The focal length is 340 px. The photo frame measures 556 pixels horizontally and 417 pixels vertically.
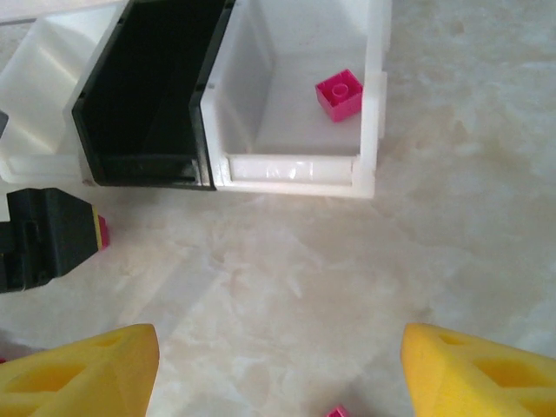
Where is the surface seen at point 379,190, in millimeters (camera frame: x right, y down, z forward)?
(78, -17, 263)

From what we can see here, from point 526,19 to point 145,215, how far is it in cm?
37.7

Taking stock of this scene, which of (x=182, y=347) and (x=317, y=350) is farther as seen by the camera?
(x=182, y=347)

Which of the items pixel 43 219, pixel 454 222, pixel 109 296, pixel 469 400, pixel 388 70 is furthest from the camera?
pixel 388 70

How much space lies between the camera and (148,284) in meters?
0.28

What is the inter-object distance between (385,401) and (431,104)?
22.7 centimetres

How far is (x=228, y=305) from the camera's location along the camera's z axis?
0.841 feet

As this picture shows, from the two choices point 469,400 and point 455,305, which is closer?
point 469,400

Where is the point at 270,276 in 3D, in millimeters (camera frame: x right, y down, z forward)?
(-6, 48, 257)

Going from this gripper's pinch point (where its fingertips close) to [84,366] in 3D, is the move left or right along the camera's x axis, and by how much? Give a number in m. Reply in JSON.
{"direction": "left", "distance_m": 0.040}

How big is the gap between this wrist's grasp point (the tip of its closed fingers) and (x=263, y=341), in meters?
0.15

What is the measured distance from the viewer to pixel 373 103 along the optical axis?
205 millimetres

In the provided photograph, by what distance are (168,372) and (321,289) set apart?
0.13 metres

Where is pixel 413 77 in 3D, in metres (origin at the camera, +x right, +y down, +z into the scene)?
(0.119, -0.118, 0.298)

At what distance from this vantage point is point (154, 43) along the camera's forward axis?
0.35 meters

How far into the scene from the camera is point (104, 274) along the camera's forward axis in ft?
0.98

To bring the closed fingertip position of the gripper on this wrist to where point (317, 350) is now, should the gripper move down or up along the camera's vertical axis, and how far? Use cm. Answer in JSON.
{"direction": "down", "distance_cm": 5.7}

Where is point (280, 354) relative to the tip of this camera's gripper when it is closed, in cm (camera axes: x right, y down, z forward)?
(0.1, 6.2, 13.8)

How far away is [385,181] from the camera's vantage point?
0.26m

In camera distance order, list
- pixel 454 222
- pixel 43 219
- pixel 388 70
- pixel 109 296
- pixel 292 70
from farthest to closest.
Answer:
pixel 292 70, pixel 388 70, pixel 109 296, pixel 454 222, pixel 43 219

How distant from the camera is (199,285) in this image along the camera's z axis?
269 millimetres

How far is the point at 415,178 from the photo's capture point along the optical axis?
10.19 inches

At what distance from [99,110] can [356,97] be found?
8.60 inches

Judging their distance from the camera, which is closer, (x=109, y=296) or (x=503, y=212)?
(x=503, y=212)

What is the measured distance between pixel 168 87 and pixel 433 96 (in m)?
0.27

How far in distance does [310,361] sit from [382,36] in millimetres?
220

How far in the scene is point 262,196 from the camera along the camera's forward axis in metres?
0.29
